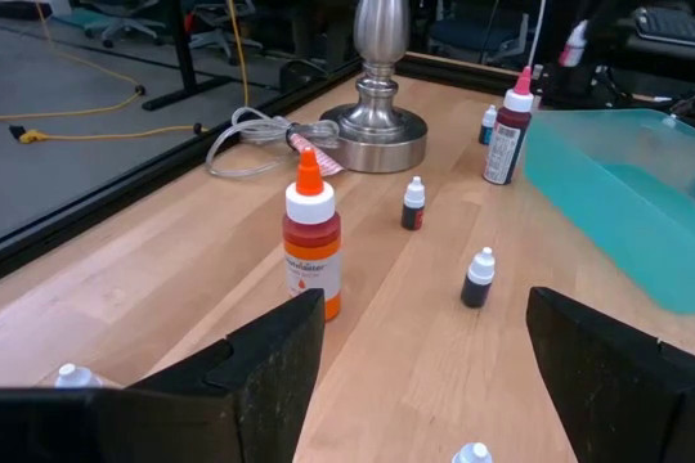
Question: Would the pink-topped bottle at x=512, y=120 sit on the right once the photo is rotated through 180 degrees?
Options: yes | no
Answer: no

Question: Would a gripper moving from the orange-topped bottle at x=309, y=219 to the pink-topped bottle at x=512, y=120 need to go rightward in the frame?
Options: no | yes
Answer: yes

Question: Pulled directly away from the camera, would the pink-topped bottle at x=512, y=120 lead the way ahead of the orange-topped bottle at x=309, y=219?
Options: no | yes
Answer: yes

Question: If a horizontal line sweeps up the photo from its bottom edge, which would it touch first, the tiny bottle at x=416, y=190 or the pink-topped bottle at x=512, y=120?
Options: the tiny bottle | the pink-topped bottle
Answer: the tiny bottle

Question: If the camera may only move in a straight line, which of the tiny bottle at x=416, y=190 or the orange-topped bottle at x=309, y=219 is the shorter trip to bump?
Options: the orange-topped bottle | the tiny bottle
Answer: the orange-topped bottle

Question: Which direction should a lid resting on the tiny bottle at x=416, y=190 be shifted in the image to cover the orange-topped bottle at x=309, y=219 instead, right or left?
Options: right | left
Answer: left

